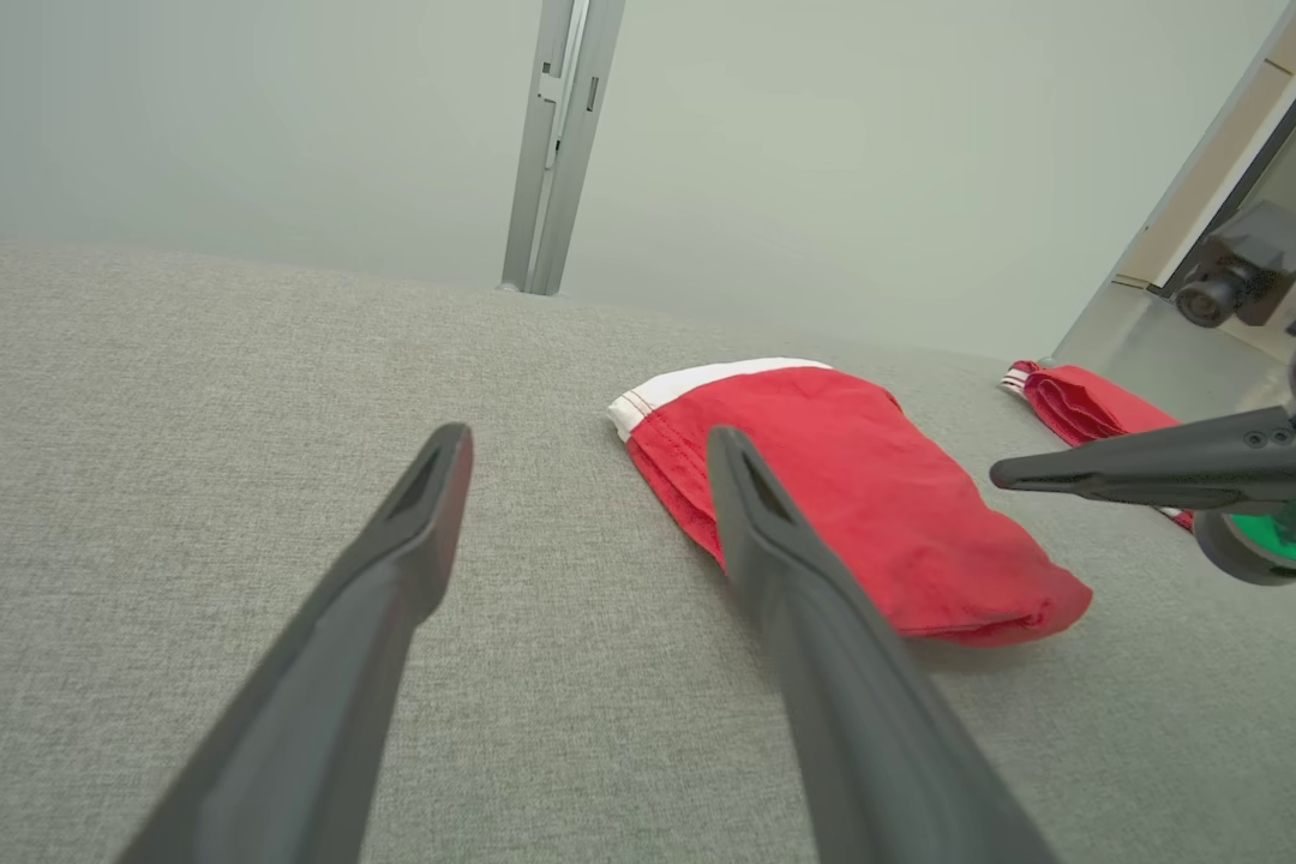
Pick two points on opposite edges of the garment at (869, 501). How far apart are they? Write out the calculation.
Physical size: about 21.5 cm
Edges: (612, 403), (1080, 582)
Size in the image = sqrt((1080 - 612)^2 + (582 - 403)^2) = 501 px
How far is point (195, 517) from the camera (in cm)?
21.6
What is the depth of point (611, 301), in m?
0.822
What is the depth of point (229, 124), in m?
0.622
